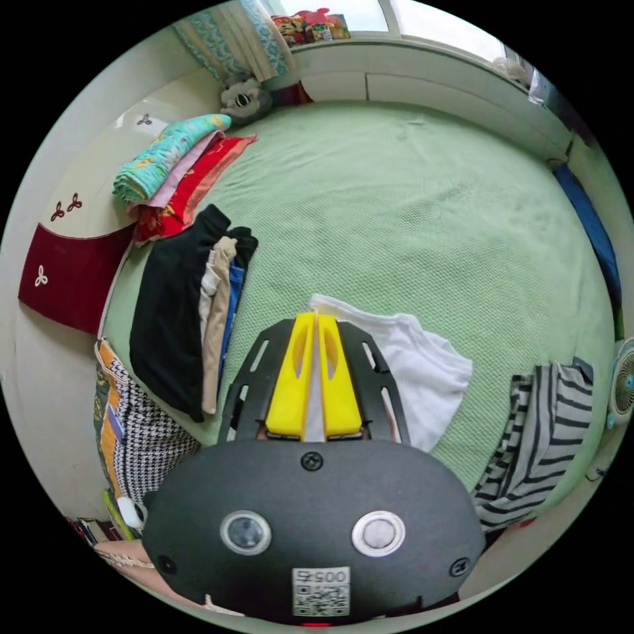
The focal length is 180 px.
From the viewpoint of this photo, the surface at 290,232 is 0.350m away.
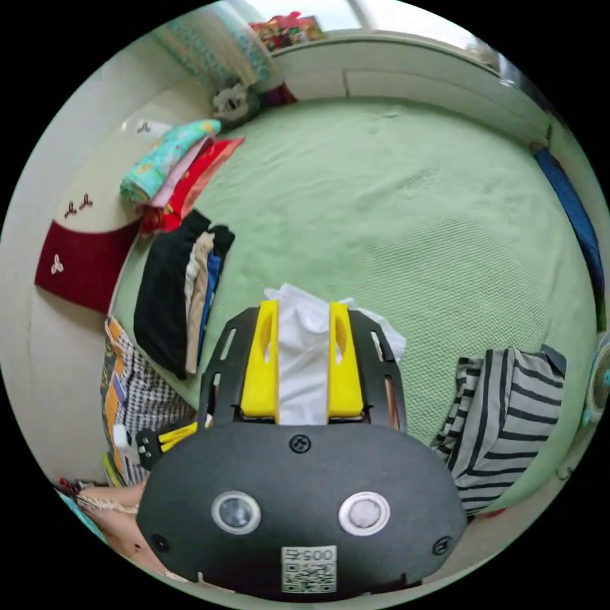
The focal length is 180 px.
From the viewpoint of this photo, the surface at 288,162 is 0.447m away.
